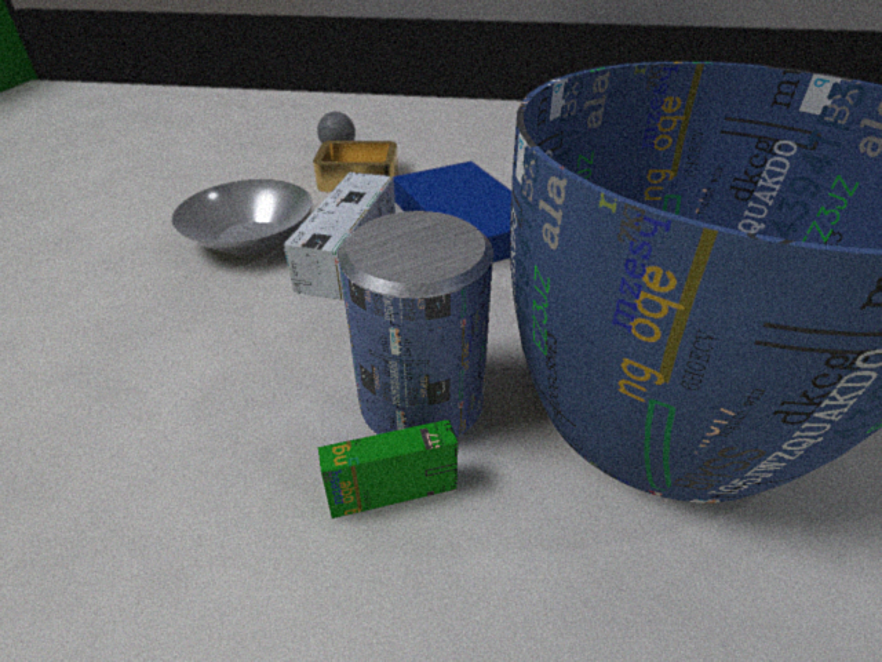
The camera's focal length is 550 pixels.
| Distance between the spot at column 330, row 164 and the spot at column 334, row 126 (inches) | 3.6 inches |
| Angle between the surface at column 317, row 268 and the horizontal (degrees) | 90° |
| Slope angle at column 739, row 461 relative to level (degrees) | 77° |
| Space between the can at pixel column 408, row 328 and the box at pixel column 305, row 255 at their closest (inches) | 3.2 inches |
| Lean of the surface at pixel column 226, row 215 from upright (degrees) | 50° |
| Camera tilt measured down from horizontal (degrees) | 40° |
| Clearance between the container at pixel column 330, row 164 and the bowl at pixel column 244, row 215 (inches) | 1.9 inches |
